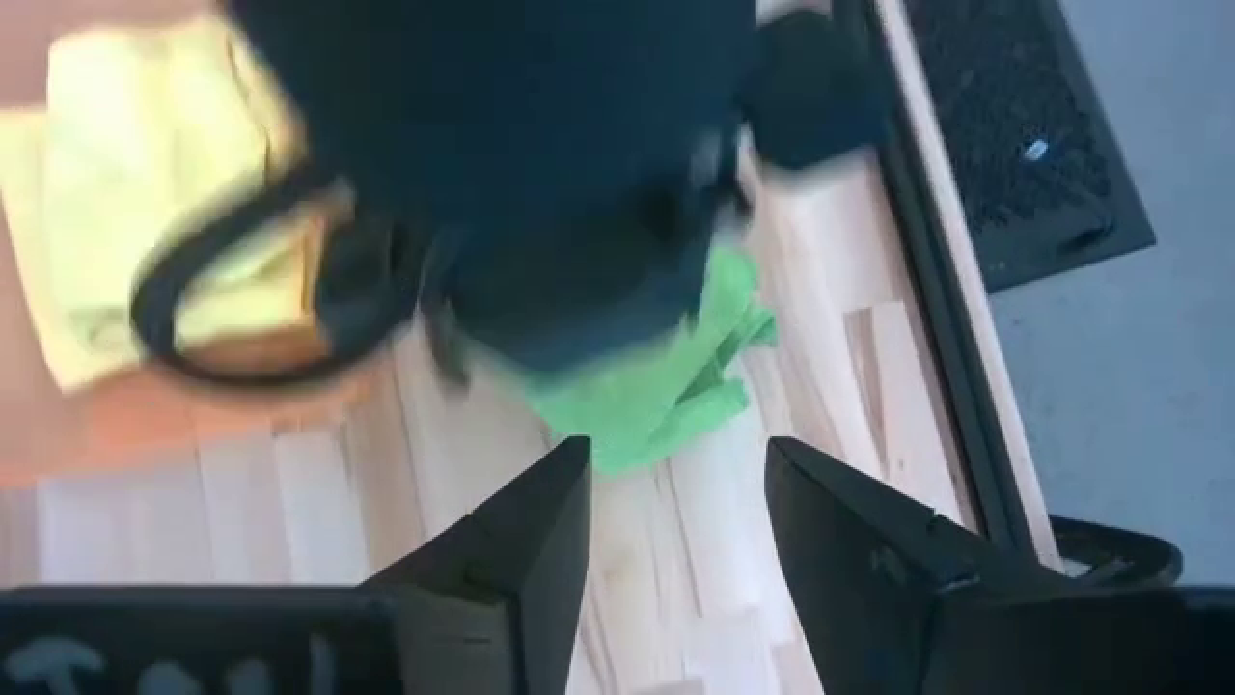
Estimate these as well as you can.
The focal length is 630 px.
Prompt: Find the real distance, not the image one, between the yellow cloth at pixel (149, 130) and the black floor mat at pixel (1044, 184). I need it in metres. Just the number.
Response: 0.808

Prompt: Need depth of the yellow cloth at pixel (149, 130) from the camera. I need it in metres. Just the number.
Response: 0.347

